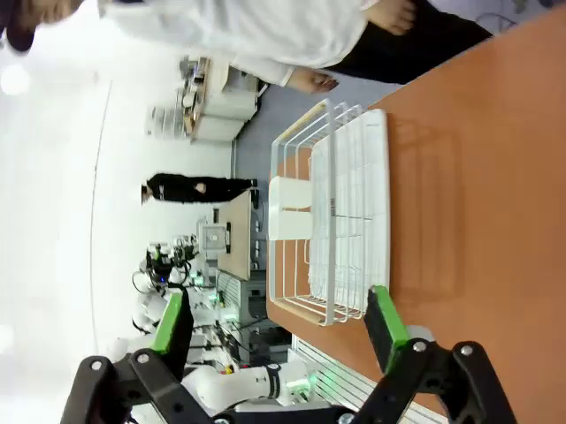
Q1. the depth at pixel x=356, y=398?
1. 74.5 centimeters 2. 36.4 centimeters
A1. 1.

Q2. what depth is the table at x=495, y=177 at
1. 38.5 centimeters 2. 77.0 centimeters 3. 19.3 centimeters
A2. 1.

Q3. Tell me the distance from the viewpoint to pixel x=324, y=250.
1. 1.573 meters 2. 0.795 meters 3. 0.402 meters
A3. 2.

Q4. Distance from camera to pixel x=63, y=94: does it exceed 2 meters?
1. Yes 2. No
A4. 1.

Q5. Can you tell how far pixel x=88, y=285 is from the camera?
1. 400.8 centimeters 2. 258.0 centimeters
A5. 1.

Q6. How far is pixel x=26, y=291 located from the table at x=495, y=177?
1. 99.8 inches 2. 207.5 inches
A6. 2.

